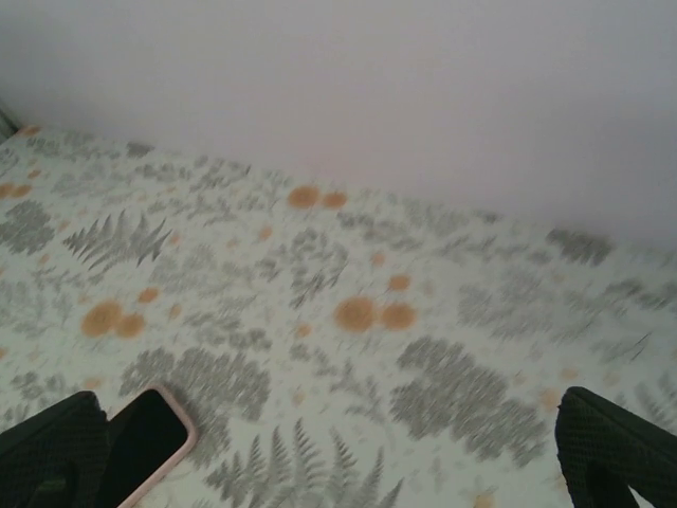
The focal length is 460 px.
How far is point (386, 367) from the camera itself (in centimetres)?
39.7

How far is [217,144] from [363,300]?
31.3 cm

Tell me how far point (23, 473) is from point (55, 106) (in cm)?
82.0

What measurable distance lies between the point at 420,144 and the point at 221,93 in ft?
0.801

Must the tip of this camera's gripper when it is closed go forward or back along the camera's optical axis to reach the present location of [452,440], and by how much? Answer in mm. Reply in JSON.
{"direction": "forward", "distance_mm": 255}

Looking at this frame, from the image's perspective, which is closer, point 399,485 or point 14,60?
point 399,485

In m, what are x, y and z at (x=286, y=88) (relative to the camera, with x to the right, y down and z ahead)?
(-0.056, -0.175, 0.481)

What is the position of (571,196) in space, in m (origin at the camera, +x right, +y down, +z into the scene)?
(0.216, -0.053, 0.426)

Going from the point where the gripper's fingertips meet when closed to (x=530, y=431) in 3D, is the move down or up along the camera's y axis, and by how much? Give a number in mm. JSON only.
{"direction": "down", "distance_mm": 99}

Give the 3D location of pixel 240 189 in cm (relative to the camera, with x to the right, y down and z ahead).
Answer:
(-12.6, -8.2, 58.1)

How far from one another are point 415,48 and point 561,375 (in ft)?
0.965

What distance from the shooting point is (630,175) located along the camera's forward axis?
1.265 ft

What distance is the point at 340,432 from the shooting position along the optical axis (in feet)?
1.208

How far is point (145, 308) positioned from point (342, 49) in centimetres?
33.2

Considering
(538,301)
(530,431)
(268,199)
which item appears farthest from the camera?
(268,199)

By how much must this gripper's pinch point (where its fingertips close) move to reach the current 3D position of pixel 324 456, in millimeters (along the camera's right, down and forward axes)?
(-11, 126, 263)

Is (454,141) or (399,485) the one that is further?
(454,141)

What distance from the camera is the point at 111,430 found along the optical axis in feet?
1.279

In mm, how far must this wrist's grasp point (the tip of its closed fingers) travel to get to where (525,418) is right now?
308

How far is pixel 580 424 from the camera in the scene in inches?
3.41

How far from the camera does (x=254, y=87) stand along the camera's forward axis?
500 mm

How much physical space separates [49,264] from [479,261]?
514 mm

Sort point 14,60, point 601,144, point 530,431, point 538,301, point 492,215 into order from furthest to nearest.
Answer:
point 14,60
point 492,215
point 538,301
point 601,144
point 530,431

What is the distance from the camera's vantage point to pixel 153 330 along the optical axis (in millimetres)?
465

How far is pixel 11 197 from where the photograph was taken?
665 millimetres

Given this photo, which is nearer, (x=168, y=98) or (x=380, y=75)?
(x=380, y=75)

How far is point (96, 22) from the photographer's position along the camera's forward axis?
530 mm
